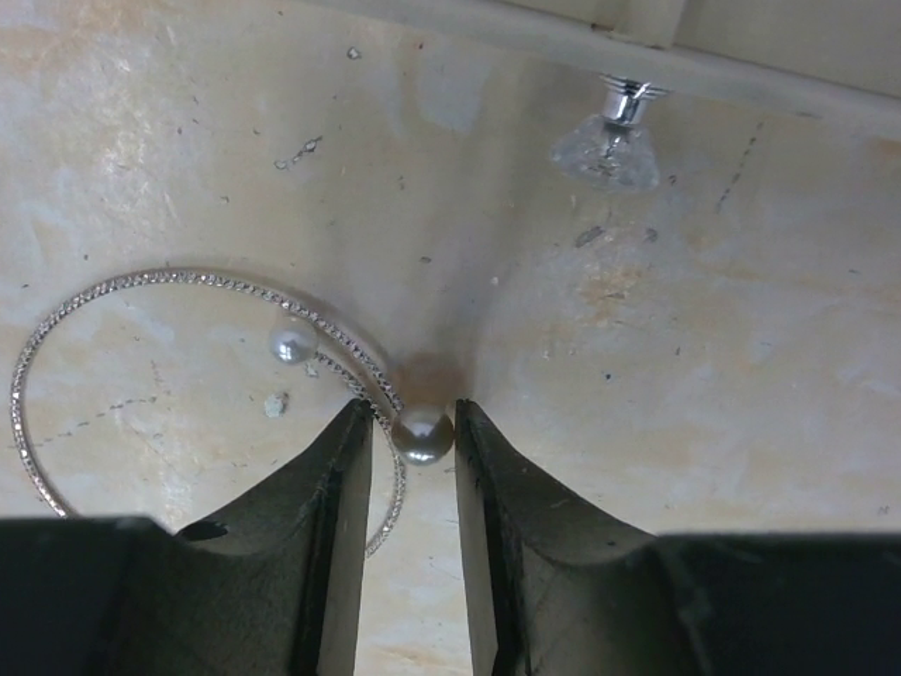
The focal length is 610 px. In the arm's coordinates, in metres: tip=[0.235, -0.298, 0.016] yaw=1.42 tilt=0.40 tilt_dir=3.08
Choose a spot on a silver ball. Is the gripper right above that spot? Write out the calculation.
Silver ball: pixel (424, 430)
Spot straight below the gripper: (411, 413)
Error right in the image ≈ 0.004 m
Error up in the image ≈ -0.004 m
Image right, in the arm's axes = (cos(yaw), sin(yaw)) = (cos(1.42), sin(1.42)) = (0.150, 0.989)
Image up, in the arm's axes = (-sin(yaw), cos(yaw)) = (-0.989, 0.150)
Move = error right * image right + error up * image up = 0.004 * (0.150, 0.989) + (-0.004) * (-0.989, 0.150) = (0.005, 0.003) m
New position = tip + move = (0.235, -0.298) + (0.005, 0.003) = (0.240, -0.295) m
Distance to move = sqrt(0.005^2 + 0.003^2) = 0.006 m
Lined up (within 0.02 m)? 0.006 < 0.02, so yes
